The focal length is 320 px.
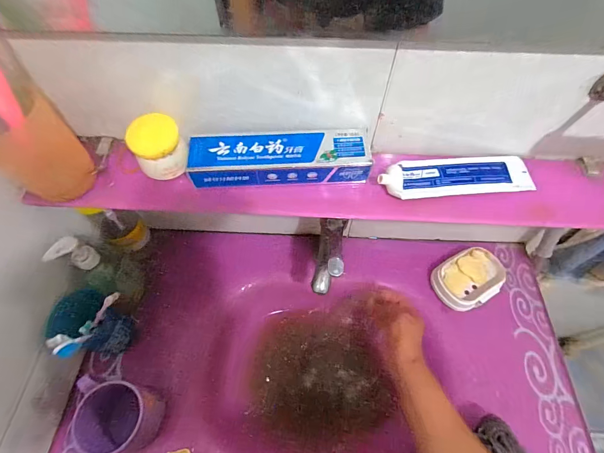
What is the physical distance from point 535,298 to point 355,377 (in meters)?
0.36

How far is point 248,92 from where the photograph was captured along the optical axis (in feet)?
1.20

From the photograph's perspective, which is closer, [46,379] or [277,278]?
[46,379]

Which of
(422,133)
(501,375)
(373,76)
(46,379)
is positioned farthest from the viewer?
(501,375)

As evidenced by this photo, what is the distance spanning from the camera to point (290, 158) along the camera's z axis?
0.37 metres

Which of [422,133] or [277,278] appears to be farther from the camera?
[277,278]

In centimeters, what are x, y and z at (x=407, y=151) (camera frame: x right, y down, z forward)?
(13.9, -9.9, 42.2)

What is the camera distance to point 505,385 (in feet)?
1.71

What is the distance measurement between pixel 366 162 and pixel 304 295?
13.31 inches

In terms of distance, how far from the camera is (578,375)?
132.8 centimetres

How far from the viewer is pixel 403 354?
1.477ft

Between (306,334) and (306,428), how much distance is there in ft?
0.50

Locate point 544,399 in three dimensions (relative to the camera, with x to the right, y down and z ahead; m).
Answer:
(0.384, 0.275, 0.506)

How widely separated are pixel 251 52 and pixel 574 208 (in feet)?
1.39

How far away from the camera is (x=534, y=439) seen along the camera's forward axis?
1.575ft

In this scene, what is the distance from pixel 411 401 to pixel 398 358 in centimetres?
5.6

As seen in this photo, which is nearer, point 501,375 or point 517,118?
point 517,118

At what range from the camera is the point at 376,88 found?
357 mm

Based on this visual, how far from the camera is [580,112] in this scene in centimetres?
36.7

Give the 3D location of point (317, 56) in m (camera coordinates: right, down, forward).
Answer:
(0.016, -0.180, 0.339)

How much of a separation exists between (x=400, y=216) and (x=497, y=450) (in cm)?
32.3

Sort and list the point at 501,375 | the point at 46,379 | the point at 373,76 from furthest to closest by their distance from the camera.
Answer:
1. the point at 501,375
2. the point at 46,379
3. the point at 373,76

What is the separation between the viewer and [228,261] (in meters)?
0.63
